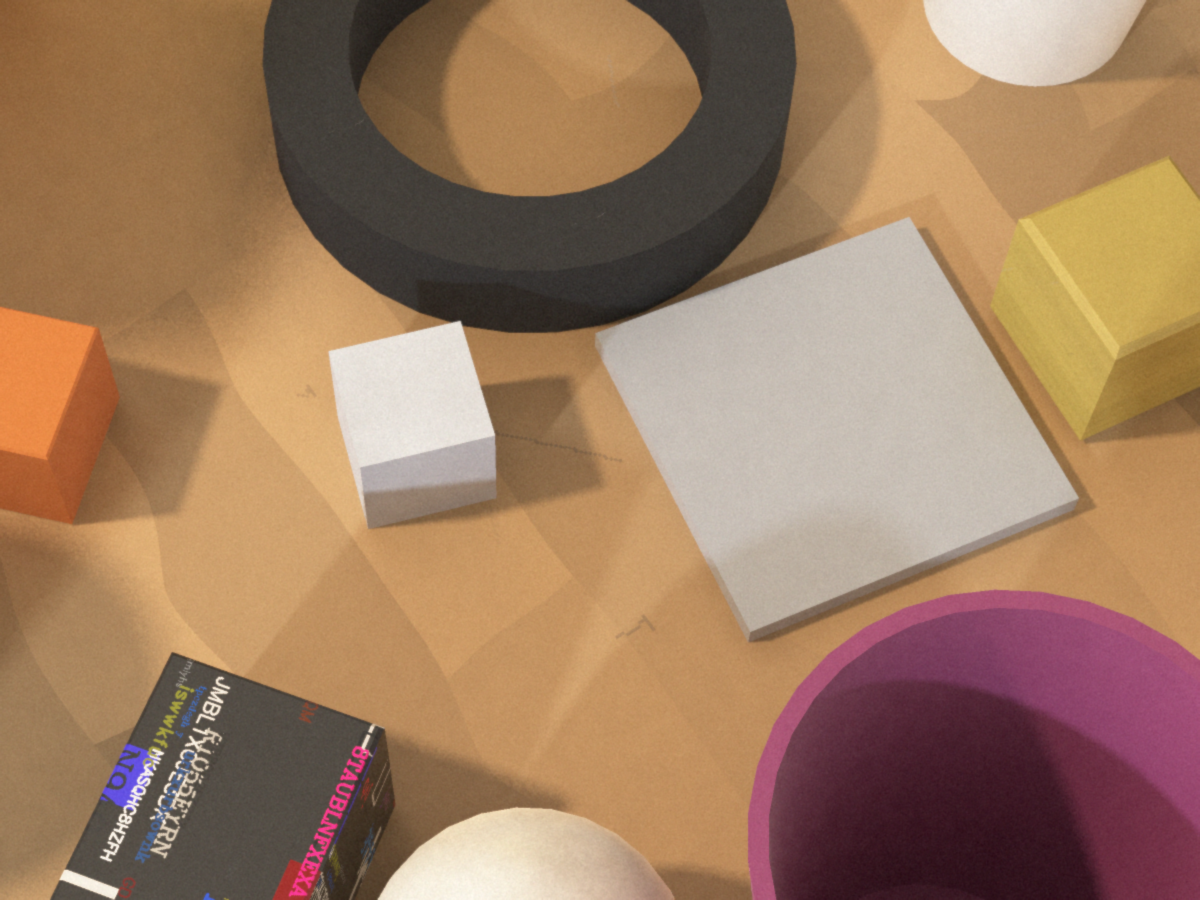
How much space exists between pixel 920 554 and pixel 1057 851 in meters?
0.077

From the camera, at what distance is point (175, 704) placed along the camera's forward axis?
408 mm

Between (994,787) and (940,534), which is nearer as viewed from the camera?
(994,787)

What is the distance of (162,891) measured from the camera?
39.2 cm

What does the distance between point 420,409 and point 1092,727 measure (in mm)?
145

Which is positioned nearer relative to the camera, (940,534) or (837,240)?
(940,534)

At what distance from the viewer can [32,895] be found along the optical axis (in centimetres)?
43.3

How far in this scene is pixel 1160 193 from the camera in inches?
18.49

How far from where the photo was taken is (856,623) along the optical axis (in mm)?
463

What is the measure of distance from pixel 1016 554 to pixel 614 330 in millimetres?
93

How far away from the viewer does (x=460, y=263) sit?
18.54 inches

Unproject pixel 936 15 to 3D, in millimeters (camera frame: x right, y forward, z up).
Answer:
(74, 525, 96)

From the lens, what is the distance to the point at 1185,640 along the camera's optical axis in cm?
46.3

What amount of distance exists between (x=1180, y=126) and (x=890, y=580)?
132 millimetres

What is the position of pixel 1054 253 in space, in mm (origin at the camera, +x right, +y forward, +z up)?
(88, 462, 38)

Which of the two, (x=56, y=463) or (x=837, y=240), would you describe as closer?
(x=56, y=463)

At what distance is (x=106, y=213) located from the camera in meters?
0.503
